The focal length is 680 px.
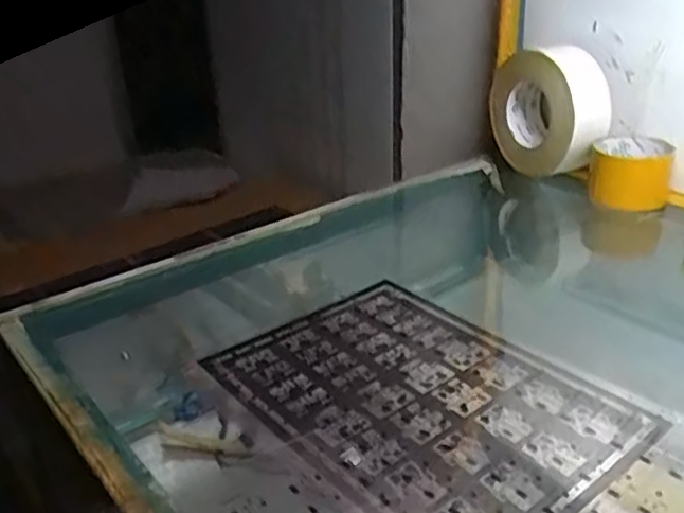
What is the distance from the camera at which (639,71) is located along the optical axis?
0.73 meters

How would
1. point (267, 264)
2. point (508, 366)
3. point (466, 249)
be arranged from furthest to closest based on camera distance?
point (466, 249) → point (267, 264) → point (508, 366)

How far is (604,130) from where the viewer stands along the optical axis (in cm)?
74.5

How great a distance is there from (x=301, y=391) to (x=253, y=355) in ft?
0.19

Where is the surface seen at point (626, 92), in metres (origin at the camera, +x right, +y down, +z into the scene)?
(0.309, -0.178, 0.741)

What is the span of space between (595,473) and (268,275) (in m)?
0.43

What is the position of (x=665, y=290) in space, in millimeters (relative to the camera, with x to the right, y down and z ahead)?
(376, 40, 792)

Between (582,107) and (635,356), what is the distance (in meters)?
0.34

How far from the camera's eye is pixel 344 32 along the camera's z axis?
3.791ft

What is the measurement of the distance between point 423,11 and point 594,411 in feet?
2.54

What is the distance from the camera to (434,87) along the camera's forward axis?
1.09 meters

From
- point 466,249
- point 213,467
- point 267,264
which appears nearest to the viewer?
point 213,467

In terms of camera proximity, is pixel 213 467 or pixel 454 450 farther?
pixel 213 467

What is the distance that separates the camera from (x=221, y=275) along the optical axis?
663 millimetres

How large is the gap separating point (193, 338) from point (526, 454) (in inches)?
17.40

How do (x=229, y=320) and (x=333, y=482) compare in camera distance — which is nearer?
(x=333, y=482)

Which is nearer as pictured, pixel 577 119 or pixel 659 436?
pixel 659 436

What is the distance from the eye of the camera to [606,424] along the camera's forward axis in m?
0.41

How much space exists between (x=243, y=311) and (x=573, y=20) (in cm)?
49.1

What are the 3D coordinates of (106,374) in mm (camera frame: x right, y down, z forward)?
(-238, 119, 688)

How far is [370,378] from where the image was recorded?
0.46 m

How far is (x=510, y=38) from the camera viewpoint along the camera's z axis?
822 mm

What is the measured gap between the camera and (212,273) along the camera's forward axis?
0.65 meters
